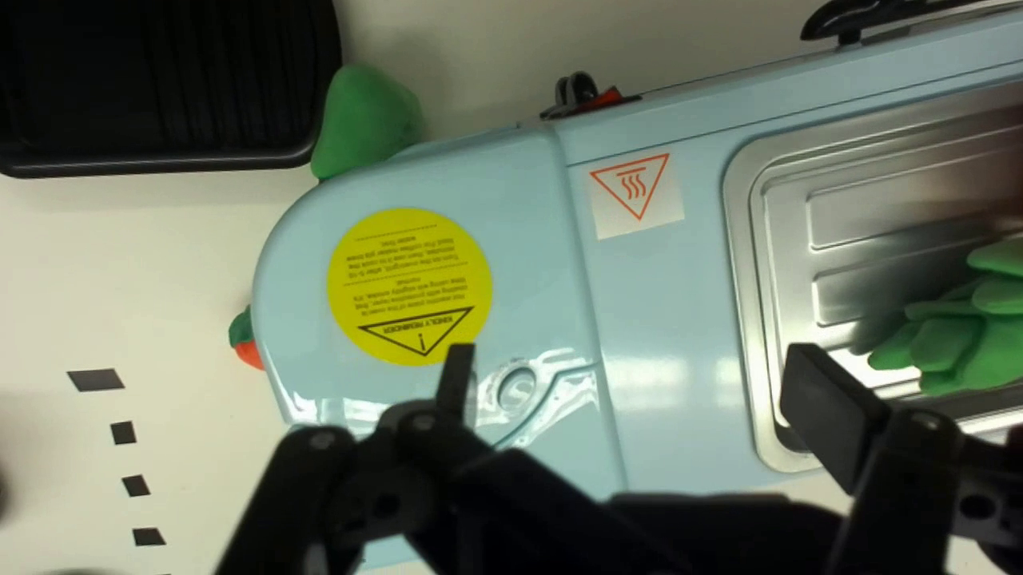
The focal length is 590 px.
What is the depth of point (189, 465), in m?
0.486
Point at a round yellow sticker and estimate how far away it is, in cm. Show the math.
Pixel: (410, 290)
Endpoints: (327, 287), (491, 287)
Span in the image = 491 − 327 = 164 px
Actual span ≈ 6.4 cm
Depth = focal length × actual span ÷ span in the image = 590 × 6.4 ÷ 164 = 23.0 cm
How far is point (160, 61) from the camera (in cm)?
38.4
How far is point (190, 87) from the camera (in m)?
0.387
